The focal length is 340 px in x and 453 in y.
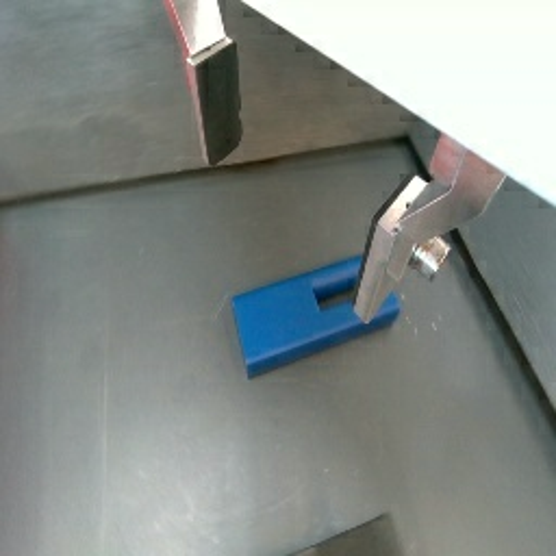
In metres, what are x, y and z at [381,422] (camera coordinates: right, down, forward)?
(0.063, 0.063, 0.195)

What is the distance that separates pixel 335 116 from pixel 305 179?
47 mm

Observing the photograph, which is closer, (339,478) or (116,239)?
(339,478)

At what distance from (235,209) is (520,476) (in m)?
0.218

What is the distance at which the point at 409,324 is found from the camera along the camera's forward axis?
22.3 cm

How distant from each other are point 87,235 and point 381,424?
8.67 inches

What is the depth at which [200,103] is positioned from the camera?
0.458ft

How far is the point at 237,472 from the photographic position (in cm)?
18.0

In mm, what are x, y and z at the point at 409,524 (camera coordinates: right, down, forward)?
(71, 95, 172)

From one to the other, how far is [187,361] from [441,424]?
0.152 m

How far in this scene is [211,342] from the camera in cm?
21.2

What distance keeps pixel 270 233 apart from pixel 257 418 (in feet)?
0.339

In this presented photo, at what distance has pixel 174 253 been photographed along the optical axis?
0.241 meters

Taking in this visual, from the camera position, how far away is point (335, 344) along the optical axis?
8.27 inches

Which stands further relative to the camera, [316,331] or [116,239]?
[116,239]

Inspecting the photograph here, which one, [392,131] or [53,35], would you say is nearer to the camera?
[53,35]

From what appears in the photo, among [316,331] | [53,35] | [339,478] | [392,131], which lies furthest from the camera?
[392,131]

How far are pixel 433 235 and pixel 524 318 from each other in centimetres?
16.3

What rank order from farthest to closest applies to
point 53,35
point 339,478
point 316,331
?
point 53,35, point 316,331, point 339,478

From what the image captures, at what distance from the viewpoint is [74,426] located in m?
0.187

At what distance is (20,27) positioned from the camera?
229 mm

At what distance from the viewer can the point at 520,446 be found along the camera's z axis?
0.627 feet

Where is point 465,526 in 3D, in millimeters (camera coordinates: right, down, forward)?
(100, 96, 173)
